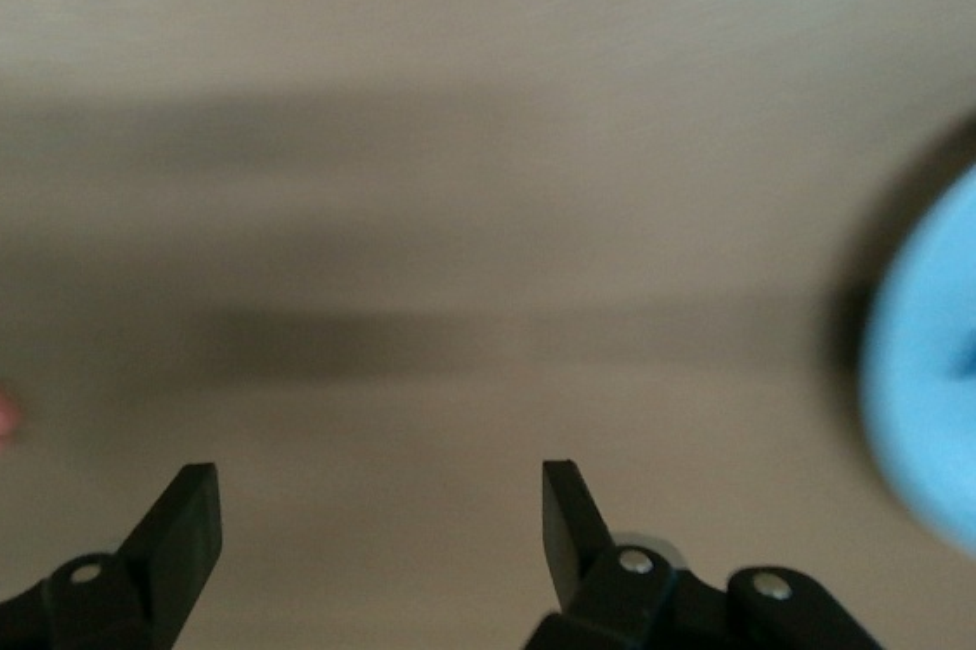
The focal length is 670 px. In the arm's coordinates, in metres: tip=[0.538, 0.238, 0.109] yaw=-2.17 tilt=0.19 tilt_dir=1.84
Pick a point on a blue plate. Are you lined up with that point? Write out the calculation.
Blue plate: at (919, 330)
Where the gripper would land: (431, 309)
Offset right in the image ~ 0.183 m
Offset up in the image ~ 0.000 m
Image right, in the arm's axes = (cos(yaw), sin(yaw)) = (cos(-2.17), sin(-2.17)) = (-0.564, -0.826)
Image up, in the arm's axes = (-sin(yaw), cos(yaw)) = (0.826, -0.564)
Move = offset right * image right + offset up * image up = 0.183 * (-0.564, -0.826) + 0.000 * (0.826, -0.564) = (-0.103, -0.151) m
Target = tip + move = (0.538, 0.238) + (-0.103, -0.151) = (0.435, 0.087) m
Length of the move = sqrt((-0.103)**2 + (-0.151)**2) = 0.183 m
Lined up (within 0.02 m)? 0.183 >= 0.02, so no
